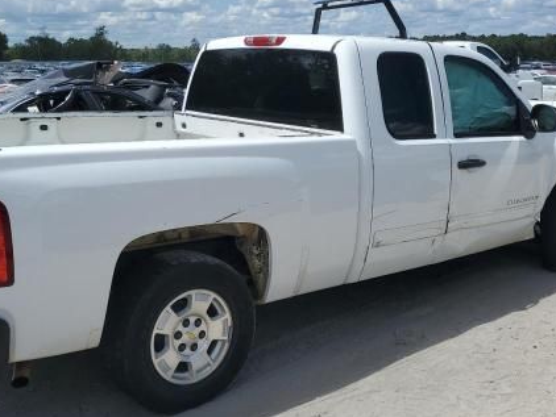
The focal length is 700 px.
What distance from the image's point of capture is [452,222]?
4857 millimetres

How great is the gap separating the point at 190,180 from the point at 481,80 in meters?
2.71

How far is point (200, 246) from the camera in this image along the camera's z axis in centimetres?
391

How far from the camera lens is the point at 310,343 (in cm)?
458

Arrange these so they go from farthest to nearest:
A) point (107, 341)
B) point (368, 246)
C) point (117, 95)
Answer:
1. point (117, 95)
2. point (368, 246)
3. point (107, 341)

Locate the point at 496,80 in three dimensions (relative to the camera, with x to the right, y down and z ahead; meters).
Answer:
(1.59, -0.93, 5.27)

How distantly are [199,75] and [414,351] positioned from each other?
262 centimetres

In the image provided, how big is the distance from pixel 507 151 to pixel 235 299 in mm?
2565

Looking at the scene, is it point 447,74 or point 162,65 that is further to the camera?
point 162,65

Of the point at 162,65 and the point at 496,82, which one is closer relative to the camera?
the point at 496,82

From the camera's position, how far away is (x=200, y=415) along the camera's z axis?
11.9ft

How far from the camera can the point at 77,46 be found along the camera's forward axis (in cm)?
7182

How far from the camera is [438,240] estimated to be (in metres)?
4.81

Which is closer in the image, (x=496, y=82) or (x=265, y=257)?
(x=265, y=257)

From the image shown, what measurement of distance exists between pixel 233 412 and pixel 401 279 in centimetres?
258

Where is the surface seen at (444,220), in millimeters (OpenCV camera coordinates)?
(1109, 80, 4779)

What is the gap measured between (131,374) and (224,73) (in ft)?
8.53

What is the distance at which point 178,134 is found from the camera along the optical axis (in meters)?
5.65

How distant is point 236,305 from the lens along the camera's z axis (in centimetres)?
369

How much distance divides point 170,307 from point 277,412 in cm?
82

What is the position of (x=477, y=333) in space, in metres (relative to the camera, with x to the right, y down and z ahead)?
(1.33, 0.84, 4.78)

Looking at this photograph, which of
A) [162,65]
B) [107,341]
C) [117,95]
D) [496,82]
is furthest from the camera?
[162,65]

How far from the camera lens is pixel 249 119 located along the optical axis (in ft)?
16.3
